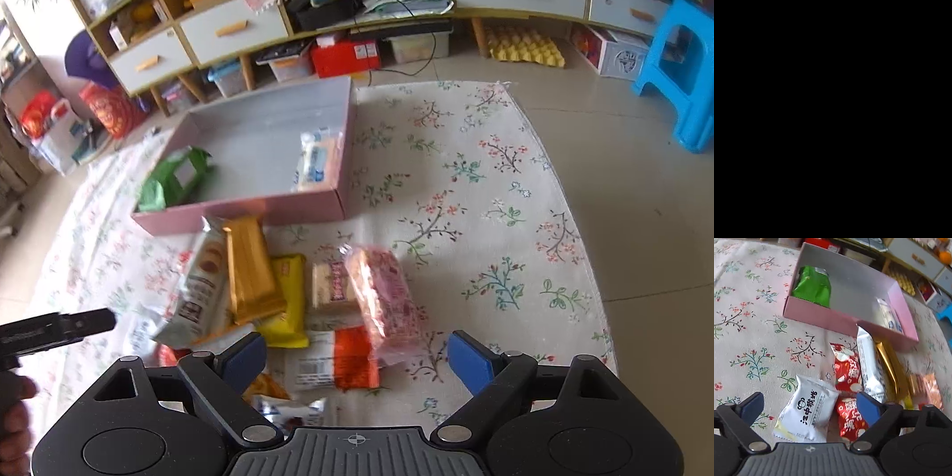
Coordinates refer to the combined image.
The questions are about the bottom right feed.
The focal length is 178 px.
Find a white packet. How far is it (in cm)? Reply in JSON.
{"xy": [808, 420], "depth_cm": 18.6}
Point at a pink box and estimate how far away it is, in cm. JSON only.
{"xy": [834, 320], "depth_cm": 26.1}
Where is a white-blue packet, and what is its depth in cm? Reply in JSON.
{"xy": [889, 314], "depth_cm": 32.5}
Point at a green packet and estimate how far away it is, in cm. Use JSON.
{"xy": [814, 286], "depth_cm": 23.9}
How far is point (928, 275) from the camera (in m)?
0.980
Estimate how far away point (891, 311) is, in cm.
33.5
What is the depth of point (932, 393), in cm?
25.0
